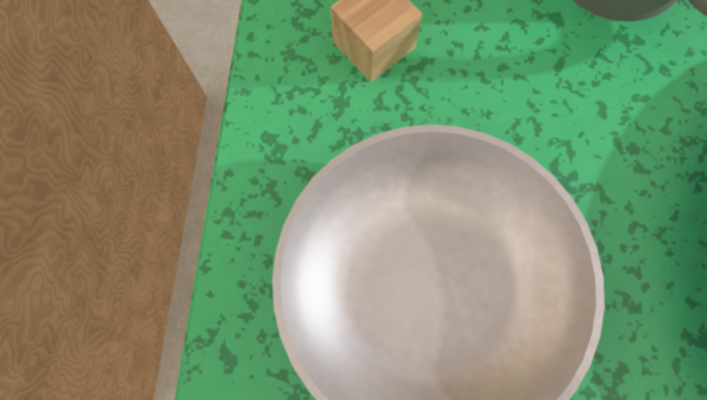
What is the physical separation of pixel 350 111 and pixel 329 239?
62 mm

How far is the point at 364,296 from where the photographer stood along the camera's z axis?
220 millimetres

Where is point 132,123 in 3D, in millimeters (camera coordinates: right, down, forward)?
(-345, -119, 838)

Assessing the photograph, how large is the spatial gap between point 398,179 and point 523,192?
0.167ft

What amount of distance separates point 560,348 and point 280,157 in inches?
5.43

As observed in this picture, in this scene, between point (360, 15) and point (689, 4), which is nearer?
point (360, 15)

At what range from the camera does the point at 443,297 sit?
21.9cm

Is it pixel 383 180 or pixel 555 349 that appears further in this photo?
pixel 383 180

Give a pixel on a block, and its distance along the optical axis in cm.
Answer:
(375, 32), 22.4 cm

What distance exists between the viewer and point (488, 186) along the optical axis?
224 millimetres

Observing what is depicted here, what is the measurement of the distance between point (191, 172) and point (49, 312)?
0.515 meters

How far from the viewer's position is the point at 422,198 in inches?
9.00

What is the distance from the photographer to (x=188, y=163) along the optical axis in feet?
3.644

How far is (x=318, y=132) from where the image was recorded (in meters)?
0.242

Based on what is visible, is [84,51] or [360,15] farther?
[84,51]

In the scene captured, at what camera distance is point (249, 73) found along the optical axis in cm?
24.9

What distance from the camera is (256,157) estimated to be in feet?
0.784

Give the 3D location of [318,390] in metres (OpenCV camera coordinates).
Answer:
(-0.012, 0.067, 0.190)
